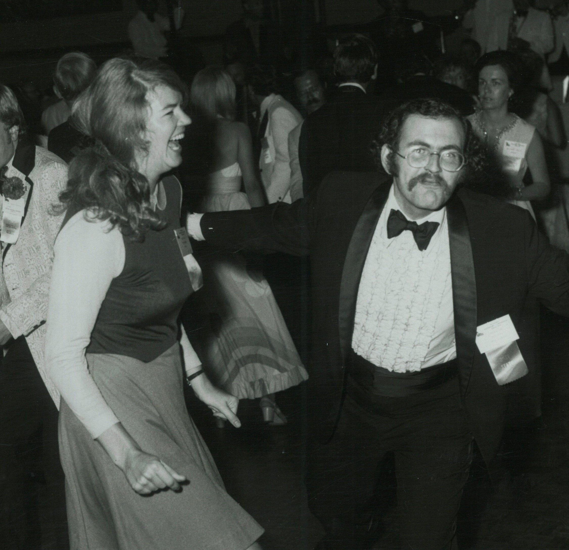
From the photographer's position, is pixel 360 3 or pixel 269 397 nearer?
pixel 269 397

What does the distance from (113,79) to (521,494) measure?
2630mm

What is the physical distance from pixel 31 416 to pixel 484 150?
6.65 ft

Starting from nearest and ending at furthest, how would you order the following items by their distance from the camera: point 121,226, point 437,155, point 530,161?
point 121,226 → point 437,155 → point 530,161

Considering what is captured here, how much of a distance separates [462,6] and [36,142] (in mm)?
4754

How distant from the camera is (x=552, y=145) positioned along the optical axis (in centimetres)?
579

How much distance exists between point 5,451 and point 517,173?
295 centimetres

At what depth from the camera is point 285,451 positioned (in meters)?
3.86

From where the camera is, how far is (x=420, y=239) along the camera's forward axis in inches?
89.7

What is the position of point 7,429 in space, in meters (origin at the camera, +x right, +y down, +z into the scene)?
(-1.08, 0.60, 2.91)

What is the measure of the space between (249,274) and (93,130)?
7.66ft

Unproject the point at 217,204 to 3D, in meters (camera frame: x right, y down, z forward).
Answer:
(-0.40, -0.42, 4.43)

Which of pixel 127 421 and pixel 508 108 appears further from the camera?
pixel 508 108

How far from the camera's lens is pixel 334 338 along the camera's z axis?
2.36 metres

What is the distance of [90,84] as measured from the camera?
1980 millimetres

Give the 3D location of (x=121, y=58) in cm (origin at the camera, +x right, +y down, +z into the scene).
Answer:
(-43, -57, 196)

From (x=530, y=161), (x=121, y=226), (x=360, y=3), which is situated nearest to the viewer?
(x=121, y=226)

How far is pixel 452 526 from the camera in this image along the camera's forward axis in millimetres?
2426

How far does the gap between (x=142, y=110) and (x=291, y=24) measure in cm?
594

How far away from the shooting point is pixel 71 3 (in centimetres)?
759

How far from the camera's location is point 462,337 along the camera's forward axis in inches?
89.9

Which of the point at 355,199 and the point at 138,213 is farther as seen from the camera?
the point at 355,199

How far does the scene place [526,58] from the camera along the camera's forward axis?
5750mm
